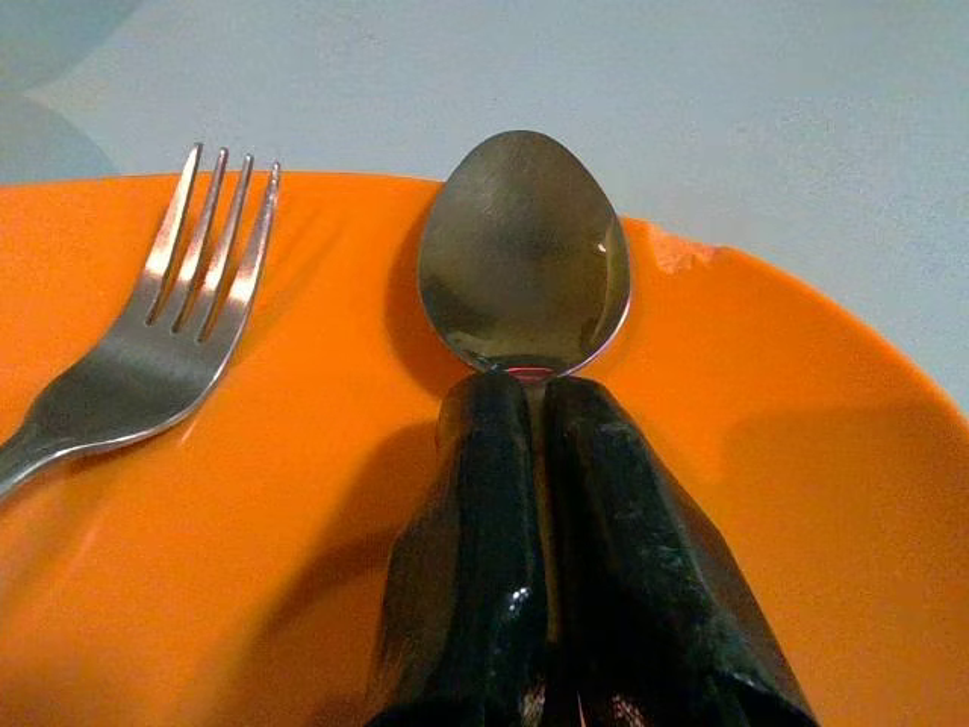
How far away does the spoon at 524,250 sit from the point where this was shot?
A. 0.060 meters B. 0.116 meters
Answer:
B
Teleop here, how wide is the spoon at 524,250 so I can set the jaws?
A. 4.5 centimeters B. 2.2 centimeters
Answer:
A
